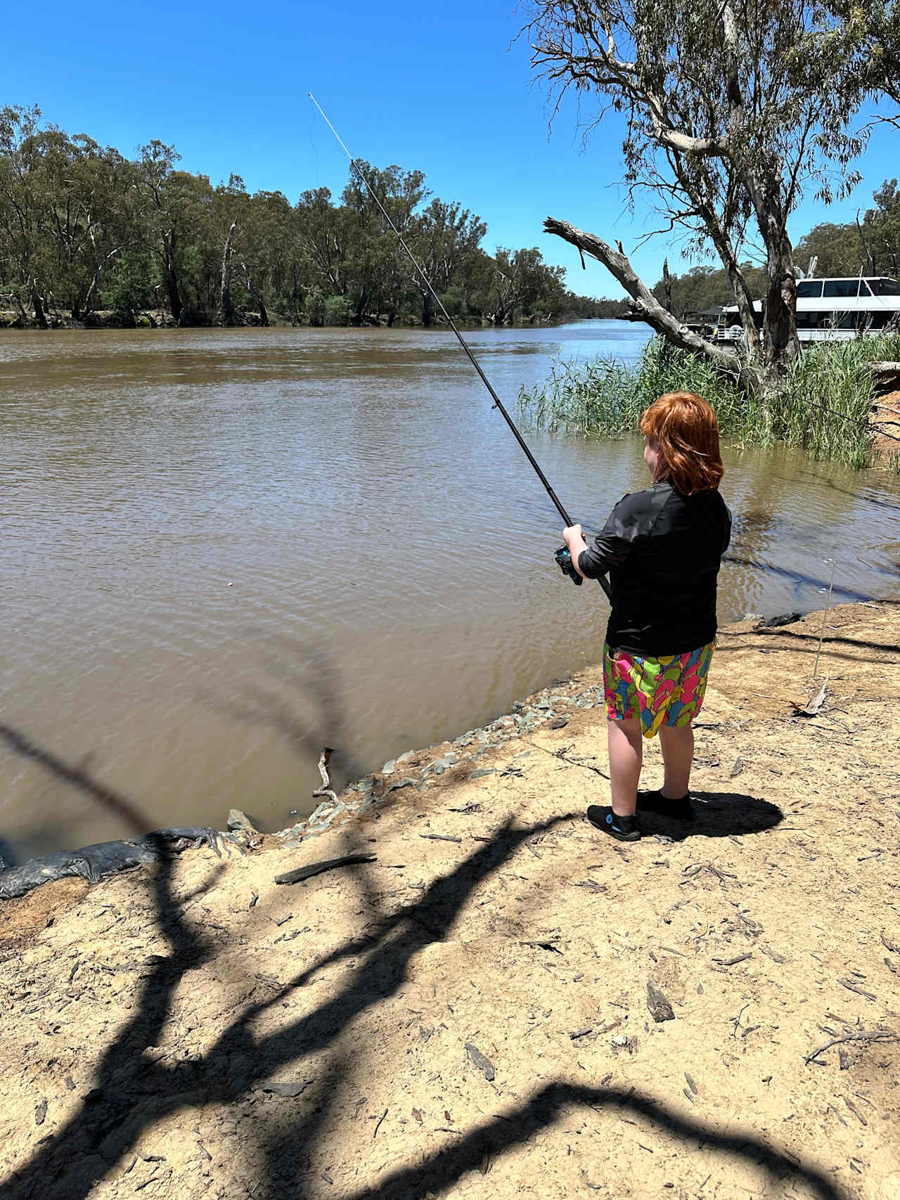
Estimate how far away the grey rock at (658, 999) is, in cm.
210.2
